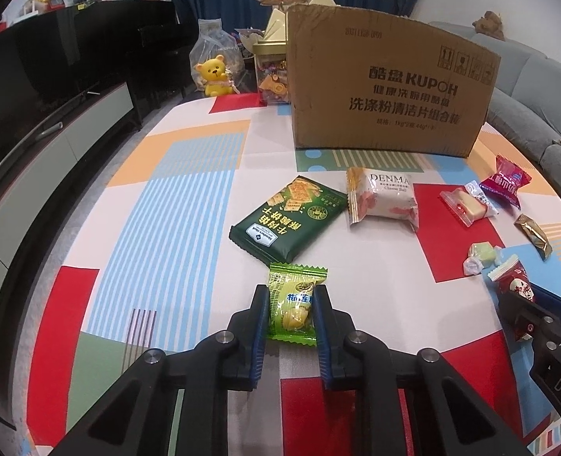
Q1. Compute the depth of the bright green sweet packet at (293, 301) in camera coordinates. In cm, please. A rough figure will do. Tell me briefly.
A1. The bright green sweet packet at (293, 301) sits about 11 centimetres away.

Q2. is the patterned worktop at (168, 207) closer than 8.7 centimetres to the camera
Reply YES or NO.
A2. NO.

Q3. Estimate how far from the lens the spot at pixel (487, 219) is. In cm, please. A rough figure will do. Tell me briefly.
A3. Roughly 17 centimetres.

Q4. Say which is more distant from the camera: the spot at pixel (402, 131) or the spot at pixel (372, 34). Tell me briefly.
A4. Farther: the spot at pixel (402, 131)

Q5. Measured from the camera, is the spot at pixel (257, 95) farther than the spot at pixel (398, 140)? Reply YES or NO.
A5. YES.

Q6. what's the real distance the bright green sweet packet at (293, 301) to the patterned worktop at (168, 207)
In cm, please. A rough figure will do. Tell me briefly.
A6. Around 15 centimetres.

